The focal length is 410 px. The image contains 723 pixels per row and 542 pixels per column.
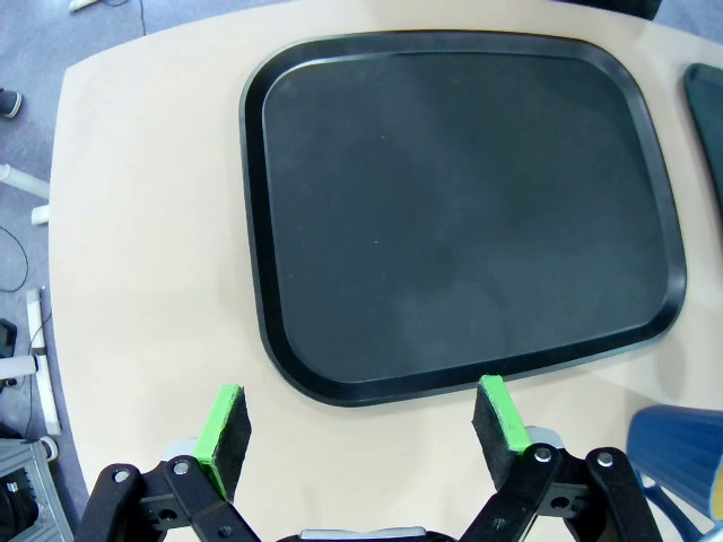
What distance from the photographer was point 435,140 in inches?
10.99

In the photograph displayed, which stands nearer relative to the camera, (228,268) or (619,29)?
(228,268)

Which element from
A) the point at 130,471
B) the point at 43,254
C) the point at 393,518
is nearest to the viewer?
the point at 130,471

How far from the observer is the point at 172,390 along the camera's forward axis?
260mm

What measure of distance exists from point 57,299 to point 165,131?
0.16m

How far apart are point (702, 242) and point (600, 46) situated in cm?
21.0

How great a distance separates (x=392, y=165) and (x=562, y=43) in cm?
20.0

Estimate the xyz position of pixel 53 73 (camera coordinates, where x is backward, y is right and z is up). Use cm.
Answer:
(-115.5, -123.2, 81.7)

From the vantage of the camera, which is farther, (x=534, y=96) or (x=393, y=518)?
(x=534, y=96)

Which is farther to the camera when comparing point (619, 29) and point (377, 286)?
point (619, 29)

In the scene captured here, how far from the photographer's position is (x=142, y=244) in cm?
26.7

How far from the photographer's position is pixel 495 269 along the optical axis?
0.898 feet

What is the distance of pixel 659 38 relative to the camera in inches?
12.13

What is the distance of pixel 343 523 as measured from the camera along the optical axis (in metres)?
0.26

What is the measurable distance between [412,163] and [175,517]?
0.828 feet

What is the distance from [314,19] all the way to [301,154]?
0.13 m

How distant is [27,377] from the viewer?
105.5 centimetres

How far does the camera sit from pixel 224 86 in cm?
27.9

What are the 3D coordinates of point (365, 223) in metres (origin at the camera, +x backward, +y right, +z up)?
(-0.272, 0.003, 0.037)

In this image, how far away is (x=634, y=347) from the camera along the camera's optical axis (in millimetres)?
267

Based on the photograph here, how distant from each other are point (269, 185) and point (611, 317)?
10.76 inches

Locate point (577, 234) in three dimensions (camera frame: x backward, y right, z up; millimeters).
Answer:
(-279, 164, 33)

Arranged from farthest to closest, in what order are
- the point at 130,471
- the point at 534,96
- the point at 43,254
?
the point at 43,254
the point at 534,96
the point at 130,471
